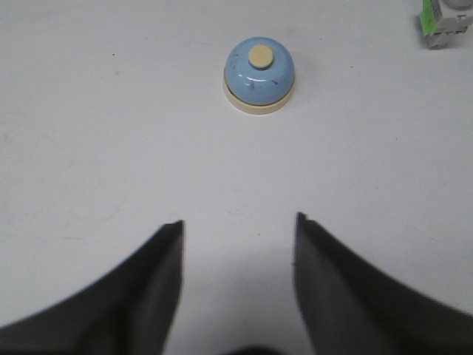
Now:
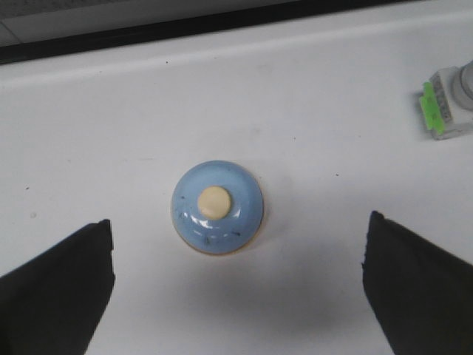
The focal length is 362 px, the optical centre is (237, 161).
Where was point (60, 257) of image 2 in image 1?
on the gripper
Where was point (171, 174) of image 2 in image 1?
[223, 54]
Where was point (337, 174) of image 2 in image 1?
[352, 66]
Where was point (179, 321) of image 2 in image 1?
[222, 154]
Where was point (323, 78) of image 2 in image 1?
out of view
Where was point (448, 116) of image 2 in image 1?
[439, 14]
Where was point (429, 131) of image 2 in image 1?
[425, 40]
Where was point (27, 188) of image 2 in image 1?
[113, 52]
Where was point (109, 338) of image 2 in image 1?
[167, 160]
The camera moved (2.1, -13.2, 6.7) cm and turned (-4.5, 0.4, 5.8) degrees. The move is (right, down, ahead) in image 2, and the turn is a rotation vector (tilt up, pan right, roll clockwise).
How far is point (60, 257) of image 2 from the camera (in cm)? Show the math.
Same point in image 1: it moves with the camera, so can't triangulate
Depth by eye ≈ 7.9 cm
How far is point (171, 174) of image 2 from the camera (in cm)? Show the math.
Same point in image 1: (223, 54)
Lens distortion: small
With the camera's turn undone = (223, 54) rotated by (4.5, -0.4, -5.8) degrees = (208, 24)
Shift in y = 24 − 174 = -150 px
Pixels from centre = 24 − 161 = -137 px
Depth = (focal length × move down − pixels from centre × move ahead) ÷ shift = (362 × (-13.2) − (-137) × 6.7) ÷ (-150) = (-4778.4 − (-917.9)) ÷ (-150) = -3860.5 ÷ (-150) = 25.7 cm
